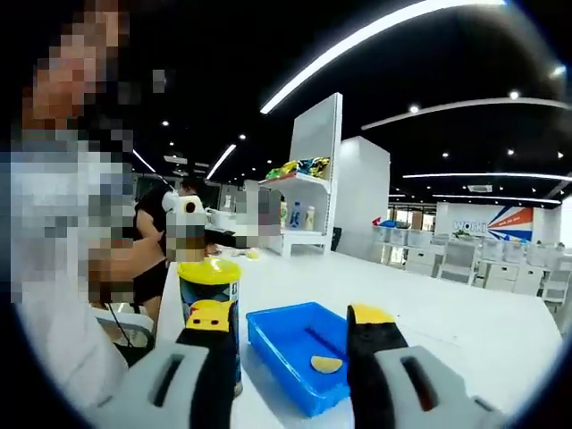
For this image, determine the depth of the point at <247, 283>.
~64.5 centimeters
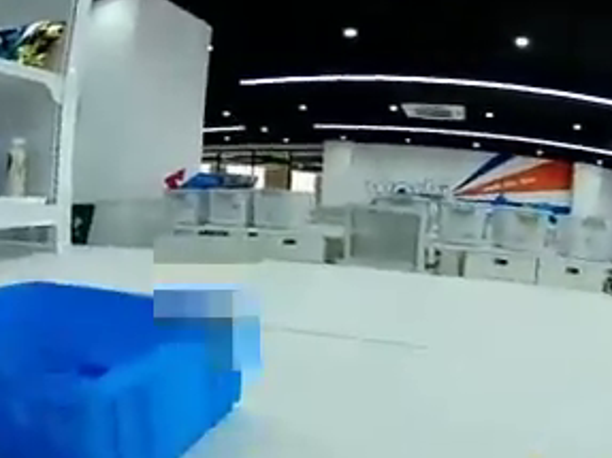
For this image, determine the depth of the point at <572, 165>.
~531.8 centimeters
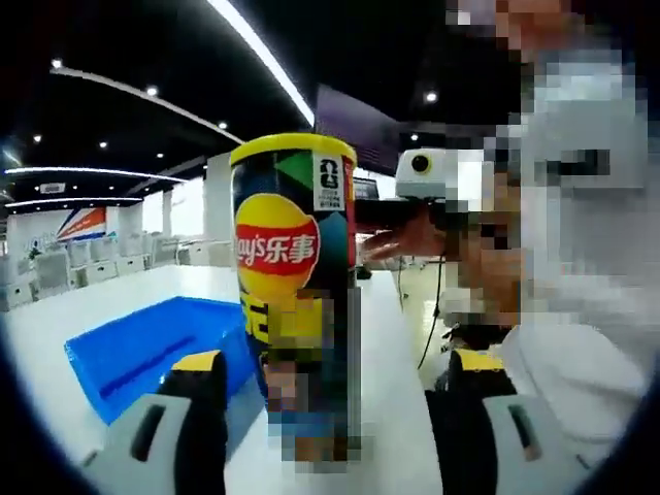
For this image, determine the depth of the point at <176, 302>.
~26.2 centimeters
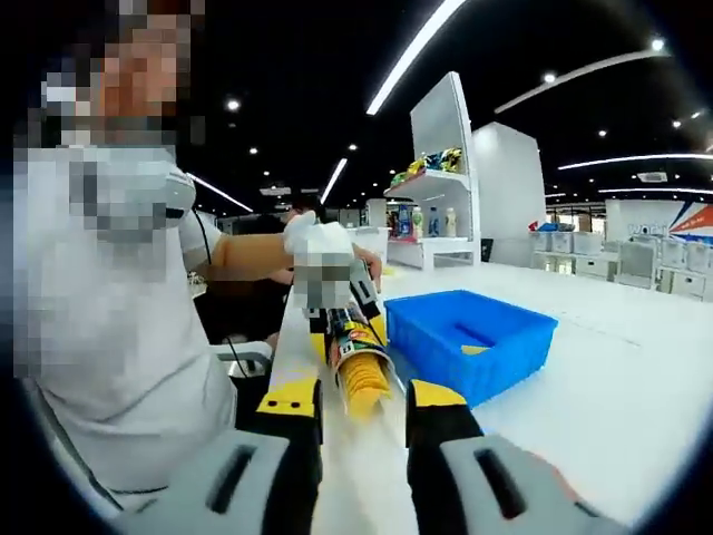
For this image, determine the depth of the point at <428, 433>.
~6.5 centimeters
